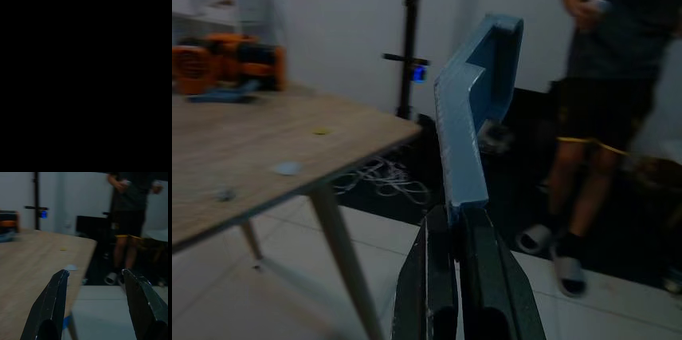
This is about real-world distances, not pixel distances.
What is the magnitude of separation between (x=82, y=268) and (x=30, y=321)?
1.215 ft

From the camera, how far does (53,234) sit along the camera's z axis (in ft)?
2.228

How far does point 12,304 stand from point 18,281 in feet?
0.246

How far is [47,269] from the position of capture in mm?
416

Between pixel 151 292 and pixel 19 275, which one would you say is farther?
pixel 19 275

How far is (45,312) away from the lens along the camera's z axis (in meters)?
0.069

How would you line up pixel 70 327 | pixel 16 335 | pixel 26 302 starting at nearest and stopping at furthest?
pixel 16 335, pixel 26 302, pixel 70 327

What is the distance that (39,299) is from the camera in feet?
0.261

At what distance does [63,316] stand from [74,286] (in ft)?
0.913

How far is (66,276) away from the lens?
10.0cm

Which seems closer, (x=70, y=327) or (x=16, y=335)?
(x=16, y=335)

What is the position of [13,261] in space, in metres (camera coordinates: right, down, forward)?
(-0.202, 0.016, 0.440)

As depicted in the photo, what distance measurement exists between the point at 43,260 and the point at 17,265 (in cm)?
7.3

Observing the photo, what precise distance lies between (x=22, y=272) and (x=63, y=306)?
33.9cm

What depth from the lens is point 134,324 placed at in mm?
85

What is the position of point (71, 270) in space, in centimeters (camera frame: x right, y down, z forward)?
(-3.4, 3.9, 42.5)

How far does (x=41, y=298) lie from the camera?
0.079 meters

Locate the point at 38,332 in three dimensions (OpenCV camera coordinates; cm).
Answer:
(-1.9, 3.1, 6.3)

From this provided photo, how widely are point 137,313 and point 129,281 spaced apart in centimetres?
2.2

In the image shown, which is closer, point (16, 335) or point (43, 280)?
point (16, 335)

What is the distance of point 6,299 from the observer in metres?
0.308

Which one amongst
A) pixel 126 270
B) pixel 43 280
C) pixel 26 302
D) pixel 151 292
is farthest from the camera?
pixel 43 280

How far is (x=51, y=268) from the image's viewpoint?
1.398ft
